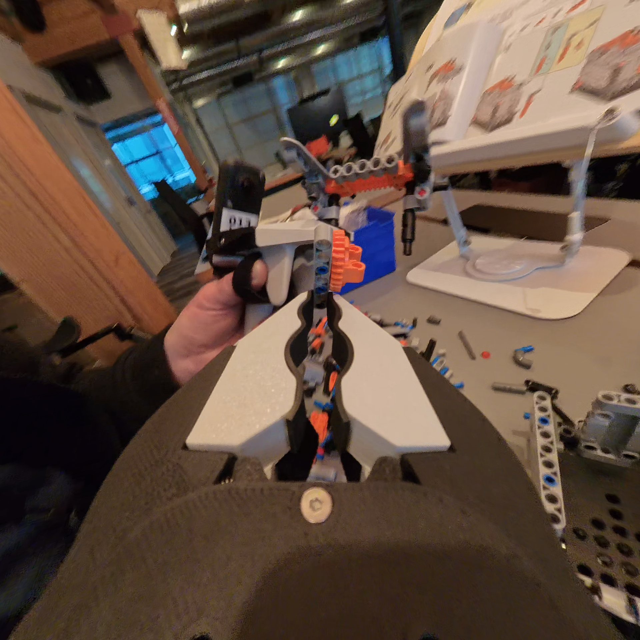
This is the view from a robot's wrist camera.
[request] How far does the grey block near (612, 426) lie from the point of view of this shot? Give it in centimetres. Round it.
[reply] 15 cm
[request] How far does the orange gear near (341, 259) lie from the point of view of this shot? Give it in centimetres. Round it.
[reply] 12 cm
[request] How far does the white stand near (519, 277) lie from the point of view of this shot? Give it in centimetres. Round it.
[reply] 35 cm
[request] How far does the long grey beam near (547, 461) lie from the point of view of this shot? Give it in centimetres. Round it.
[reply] 13 cm
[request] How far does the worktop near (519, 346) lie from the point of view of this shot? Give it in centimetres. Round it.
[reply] 27 cm
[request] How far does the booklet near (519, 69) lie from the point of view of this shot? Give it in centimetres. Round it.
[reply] 27 cm
